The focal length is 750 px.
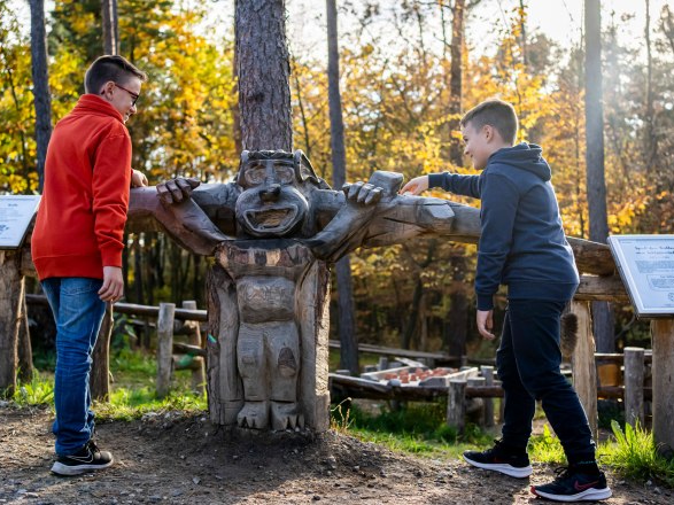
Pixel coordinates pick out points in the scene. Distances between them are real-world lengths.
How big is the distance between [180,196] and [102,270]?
104 cm

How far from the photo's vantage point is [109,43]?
1283cm

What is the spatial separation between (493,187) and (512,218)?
20 cm

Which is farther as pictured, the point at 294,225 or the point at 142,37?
the point at 142,37

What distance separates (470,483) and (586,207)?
1084 cm

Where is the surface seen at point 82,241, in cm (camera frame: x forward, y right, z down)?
(388, -134, -6)

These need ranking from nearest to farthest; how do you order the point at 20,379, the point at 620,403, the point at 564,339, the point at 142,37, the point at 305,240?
the point at 305,240 → the point at 564,339 → the point at 20,379 → the point at 620,403 → the point at 142,37

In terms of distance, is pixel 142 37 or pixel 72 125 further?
pixel 142 37

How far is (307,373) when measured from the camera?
473 centimetres

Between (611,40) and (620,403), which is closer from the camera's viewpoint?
(620,403)

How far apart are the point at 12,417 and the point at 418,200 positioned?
346 cm

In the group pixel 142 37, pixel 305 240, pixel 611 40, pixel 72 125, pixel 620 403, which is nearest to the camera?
pixel 72 125

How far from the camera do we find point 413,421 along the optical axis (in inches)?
385

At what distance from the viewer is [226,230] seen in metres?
5.26

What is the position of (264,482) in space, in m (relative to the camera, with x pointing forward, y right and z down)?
(4.19, -0.41, 1.29)

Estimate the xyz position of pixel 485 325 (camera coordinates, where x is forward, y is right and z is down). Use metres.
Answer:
(3.92, 0.77, 0.38)

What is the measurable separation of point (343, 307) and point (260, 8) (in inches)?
335

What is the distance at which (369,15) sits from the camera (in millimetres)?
16082

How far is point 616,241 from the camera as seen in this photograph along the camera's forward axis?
206 inches

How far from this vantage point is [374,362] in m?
21.2

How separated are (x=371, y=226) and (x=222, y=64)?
15468 mm

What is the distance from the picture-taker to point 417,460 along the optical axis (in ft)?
15.8

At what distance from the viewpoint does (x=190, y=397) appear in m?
6.64
